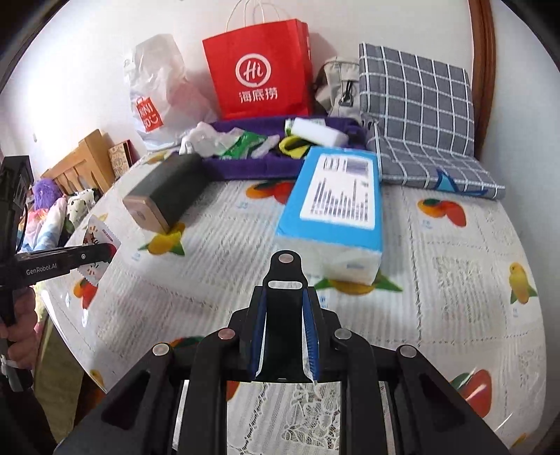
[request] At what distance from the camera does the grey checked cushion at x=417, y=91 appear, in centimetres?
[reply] 28.8
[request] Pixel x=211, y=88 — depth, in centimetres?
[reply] 49.7
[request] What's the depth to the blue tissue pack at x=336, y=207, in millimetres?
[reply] 184
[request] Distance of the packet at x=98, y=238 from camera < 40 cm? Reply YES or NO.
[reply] YES.
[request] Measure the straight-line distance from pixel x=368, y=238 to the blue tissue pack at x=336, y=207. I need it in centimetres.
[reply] 4.2
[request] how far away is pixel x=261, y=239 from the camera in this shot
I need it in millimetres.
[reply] 250
